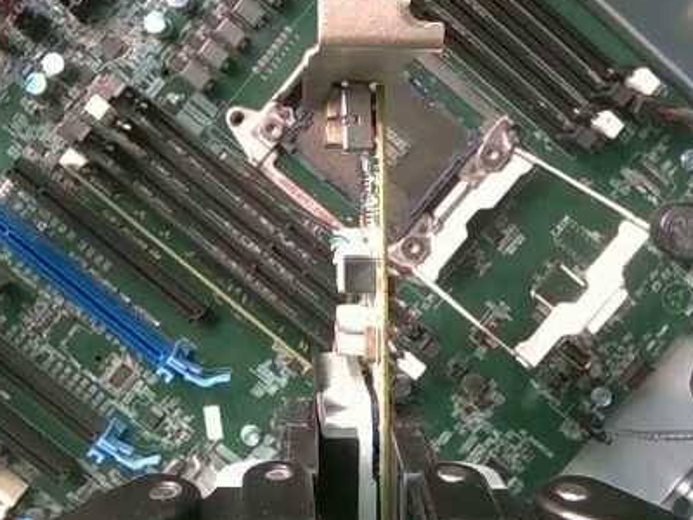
Range to the surface at <186, 423>? Reply in plain English.
Seen from the camera, the surface at <186, 423> lies at a depth of 27.1 cm.

In terms of distance from the camera, does the surface at <85, 217> exceed the surface at <165, 484>?
Yep.

Tell me the distance from the viewpoint to the motherboard at <18, 108>. Reply in plain English.
Along the camera's viewing axis, the motherboard at <18, 108> is 25.0 cm out.

Please give distance of the surface at <520, 475> from the surface at <85, 217>. Reply in plain English.
Straight-line distance, the surface at <520, 475> to the surface at <85, 217>: 19.9 cm.

what is distance of the surface at <73, 63> to the camera
Reply in plain English.
From the lens, the surface at <73, 63> is about 25.0 cm away.

